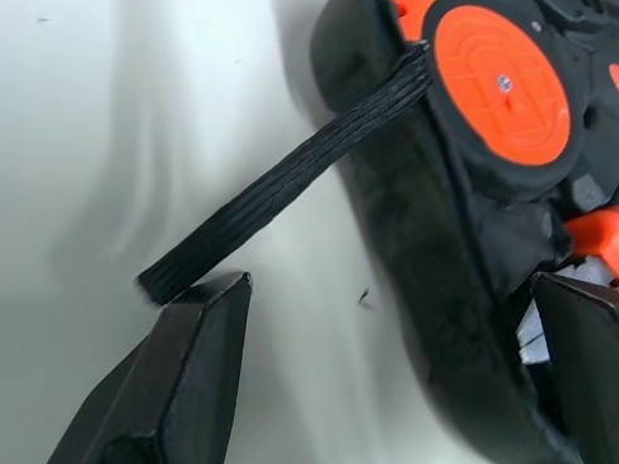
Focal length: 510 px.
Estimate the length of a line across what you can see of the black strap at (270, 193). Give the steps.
Real span ≈ 7.2 cm
Edges: (148, 295), (427, 63)
Span in pixels = sqrt((427 - 148)^2 + (295 - 63)^2) = 363 px
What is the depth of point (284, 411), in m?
0.101
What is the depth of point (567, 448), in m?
0.095
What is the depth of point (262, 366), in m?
0.102
